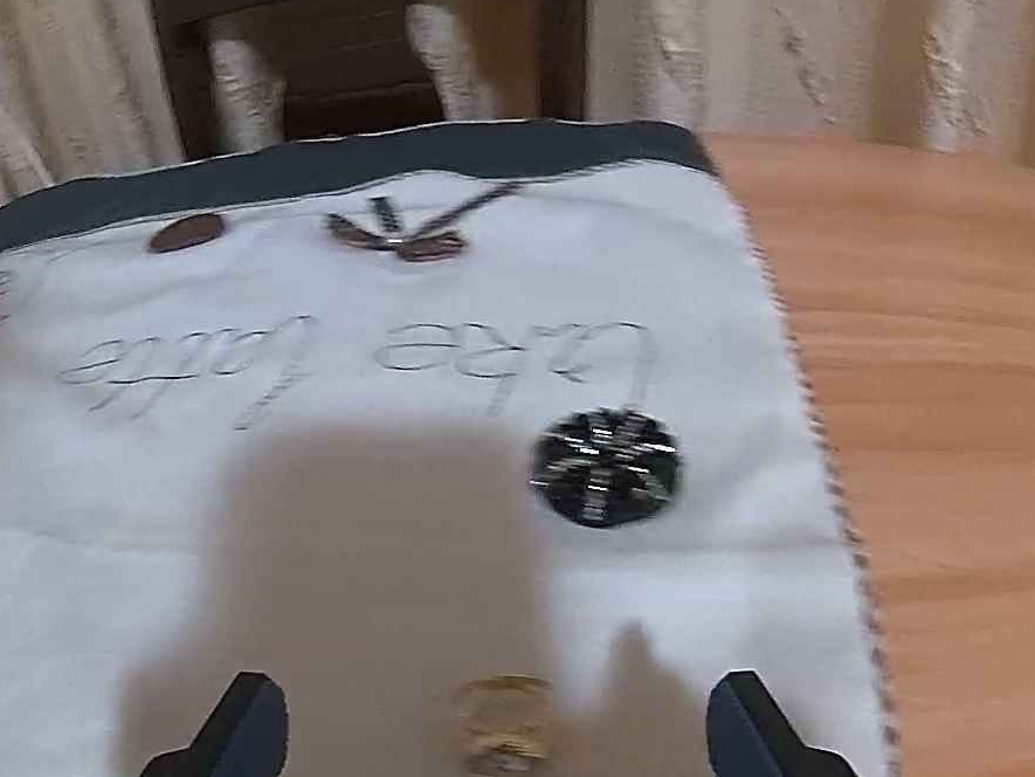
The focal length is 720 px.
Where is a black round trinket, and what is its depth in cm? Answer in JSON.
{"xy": [604, 467], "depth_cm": 19.8}
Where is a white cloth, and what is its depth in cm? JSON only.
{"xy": [103, 478], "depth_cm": 23.0}
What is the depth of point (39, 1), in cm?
51.8
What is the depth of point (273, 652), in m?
0.17
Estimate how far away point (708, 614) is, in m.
0.17
